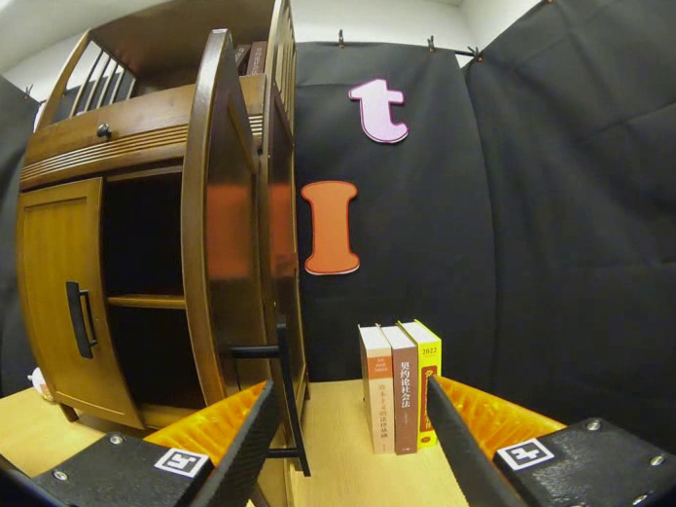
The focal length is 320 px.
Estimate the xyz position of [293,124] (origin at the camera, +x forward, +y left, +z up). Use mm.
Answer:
(801, 129, 410)

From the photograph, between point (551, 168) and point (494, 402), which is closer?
point (494, 402)

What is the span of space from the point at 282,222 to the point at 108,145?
1.254 ft

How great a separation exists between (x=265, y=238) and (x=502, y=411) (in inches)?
15.40

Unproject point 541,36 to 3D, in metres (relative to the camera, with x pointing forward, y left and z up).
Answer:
(0.620, -0.675, 0.806)

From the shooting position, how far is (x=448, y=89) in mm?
1029

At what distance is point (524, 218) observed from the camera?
87.2cm

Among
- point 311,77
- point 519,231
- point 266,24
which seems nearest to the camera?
point 266,24

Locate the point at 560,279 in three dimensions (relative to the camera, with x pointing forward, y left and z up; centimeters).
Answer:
(72.7, -63.5, -9.6)

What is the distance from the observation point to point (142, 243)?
791mm

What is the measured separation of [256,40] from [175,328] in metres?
1.029

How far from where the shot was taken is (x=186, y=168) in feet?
0.454

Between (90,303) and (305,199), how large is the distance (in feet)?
2.377

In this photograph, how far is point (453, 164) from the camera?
101.2 cm

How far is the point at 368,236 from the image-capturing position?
100.6 centimetres

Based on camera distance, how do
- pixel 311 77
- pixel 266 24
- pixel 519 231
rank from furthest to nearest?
pixel 311 77 → pixel 519 231 → pixel 266 24

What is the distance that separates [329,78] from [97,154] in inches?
35.75

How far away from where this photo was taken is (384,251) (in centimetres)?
100.6

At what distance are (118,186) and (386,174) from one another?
0.813 meters

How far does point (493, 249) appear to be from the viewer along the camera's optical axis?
0.997 metres

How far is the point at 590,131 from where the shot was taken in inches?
22.30

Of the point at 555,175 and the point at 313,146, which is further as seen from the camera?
the point at 313,146
